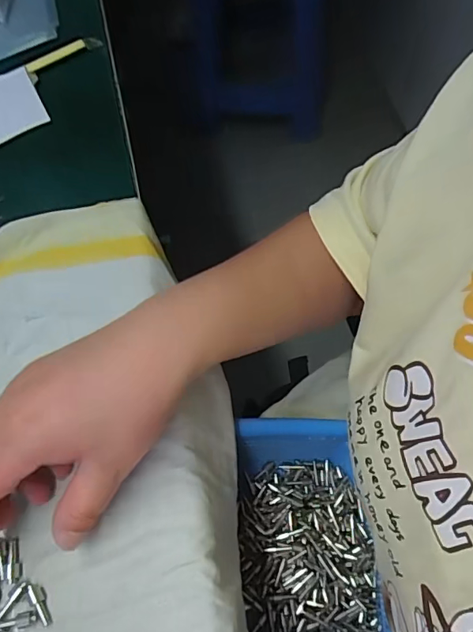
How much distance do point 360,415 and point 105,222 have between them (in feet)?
0.738

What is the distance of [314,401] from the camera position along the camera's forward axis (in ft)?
1.511

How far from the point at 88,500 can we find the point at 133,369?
7.0cm

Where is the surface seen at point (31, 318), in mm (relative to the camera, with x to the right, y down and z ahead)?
(-138, 4, 328)

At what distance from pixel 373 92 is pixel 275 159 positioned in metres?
0.332

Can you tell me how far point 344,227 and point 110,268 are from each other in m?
0.161

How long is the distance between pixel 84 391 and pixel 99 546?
10.1cm

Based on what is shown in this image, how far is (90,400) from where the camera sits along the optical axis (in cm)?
21.3

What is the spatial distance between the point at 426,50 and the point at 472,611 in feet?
5.165

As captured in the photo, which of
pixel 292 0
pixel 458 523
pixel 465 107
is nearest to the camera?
pixel 458 523

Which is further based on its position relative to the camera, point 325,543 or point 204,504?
point 325,543

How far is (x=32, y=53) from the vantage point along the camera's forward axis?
44.9 cm

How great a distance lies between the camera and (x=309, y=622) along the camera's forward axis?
1.155 feet

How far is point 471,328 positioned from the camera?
8.61 inches

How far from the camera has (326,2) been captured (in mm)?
1239

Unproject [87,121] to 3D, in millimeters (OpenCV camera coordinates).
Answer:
(-127, -161, 435)

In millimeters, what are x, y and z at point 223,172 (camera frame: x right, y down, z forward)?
(-43, -433, 1577)

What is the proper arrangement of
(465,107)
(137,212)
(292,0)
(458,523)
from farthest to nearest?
(292,0), (137,212), (465,107), (458,523)

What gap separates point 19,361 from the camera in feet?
1.030

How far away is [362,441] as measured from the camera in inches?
10.60

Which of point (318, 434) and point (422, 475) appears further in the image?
point (318, 434)

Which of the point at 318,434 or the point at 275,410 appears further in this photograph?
the point at 275,410

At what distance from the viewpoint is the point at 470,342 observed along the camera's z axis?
0.218 m
